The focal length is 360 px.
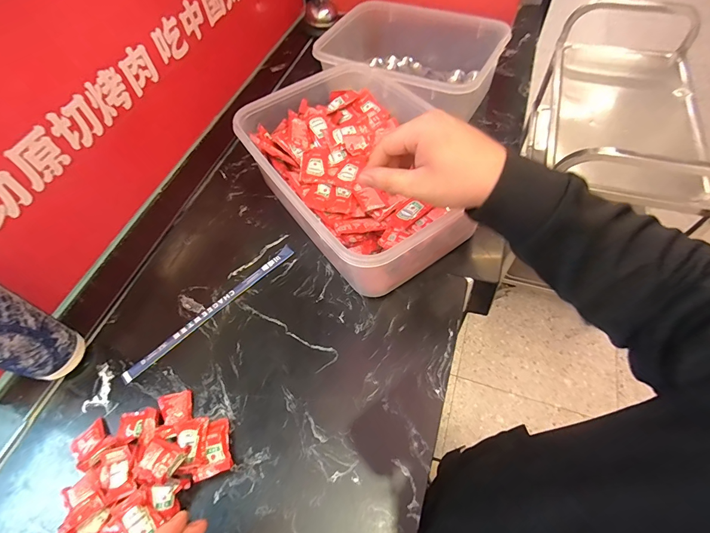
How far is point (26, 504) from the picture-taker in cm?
37.8

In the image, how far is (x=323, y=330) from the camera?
0.466 metres

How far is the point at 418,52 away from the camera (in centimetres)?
75.3

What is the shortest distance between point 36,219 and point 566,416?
1.746 meters

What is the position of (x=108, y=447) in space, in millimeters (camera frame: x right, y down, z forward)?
(-265, 194, 392)

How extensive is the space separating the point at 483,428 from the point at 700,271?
1.309 metres

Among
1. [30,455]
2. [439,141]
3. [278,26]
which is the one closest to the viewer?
[439,141]

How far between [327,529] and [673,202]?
124.7 cm

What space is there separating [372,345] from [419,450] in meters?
0.125

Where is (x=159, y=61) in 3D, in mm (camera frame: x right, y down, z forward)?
(-297, -310, 552)

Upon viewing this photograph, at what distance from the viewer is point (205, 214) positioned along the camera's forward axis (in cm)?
58.0

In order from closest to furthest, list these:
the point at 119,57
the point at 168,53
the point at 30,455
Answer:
the point at 30,455 → the point at 119,57 → the point at 168,53

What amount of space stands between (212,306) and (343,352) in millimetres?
192

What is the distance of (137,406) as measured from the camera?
16.75 inches

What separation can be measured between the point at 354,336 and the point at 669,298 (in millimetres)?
311

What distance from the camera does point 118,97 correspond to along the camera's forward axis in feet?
1.641

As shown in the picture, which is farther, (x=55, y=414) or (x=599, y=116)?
(x=599, y=116)

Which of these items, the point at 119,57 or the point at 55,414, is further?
the point at 119,57

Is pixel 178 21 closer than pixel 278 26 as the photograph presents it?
Yes

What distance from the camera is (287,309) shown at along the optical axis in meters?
0.483

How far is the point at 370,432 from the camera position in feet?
1.304

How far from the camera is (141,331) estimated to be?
0.725 m

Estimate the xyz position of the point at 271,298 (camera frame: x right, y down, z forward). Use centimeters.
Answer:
(-11.3, 4.3, 49.2)
